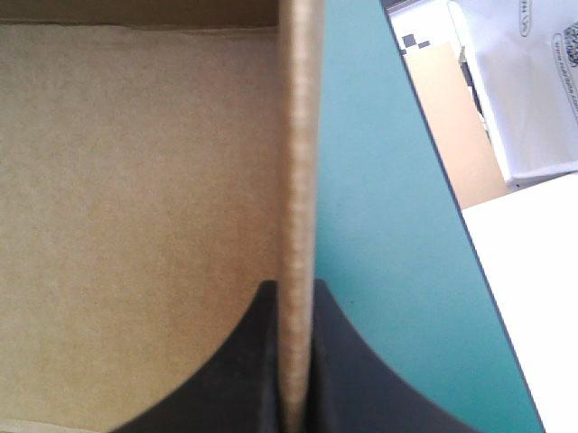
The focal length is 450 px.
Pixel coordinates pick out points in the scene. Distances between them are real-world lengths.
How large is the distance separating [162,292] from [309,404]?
0.12 meters

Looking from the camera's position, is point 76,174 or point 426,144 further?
point 426,144

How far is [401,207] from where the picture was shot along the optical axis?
262 millimetres

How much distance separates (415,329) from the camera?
25.6cm

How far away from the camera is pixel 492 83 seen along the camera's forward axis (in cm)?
50.2

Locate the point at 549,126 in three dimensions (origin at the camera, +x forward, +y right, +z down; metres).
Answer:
(0.413, 0.239, -0.063)

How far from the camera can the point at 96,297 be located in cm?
19.2

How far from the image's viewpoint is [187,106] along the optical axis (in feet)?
0.57

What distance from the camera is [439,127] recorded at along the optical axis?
1.718ft

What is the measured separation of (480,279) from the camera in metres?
0.26

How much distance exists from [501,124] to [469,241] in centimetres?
29.5

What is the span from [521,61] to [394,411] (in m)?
0.46

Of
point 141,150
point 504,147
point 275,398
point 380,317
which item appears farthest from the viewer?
point 504,147

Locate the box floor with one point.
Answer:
(135, 207)

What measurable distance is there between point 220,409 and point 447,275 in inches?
8.60

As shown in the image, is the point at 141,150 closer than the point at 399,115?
Yes

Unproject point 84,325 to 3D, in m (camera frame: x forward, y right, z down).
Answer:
(0.195, -0.088, 0.056)

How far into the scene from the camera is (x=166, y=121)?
0.581 ft
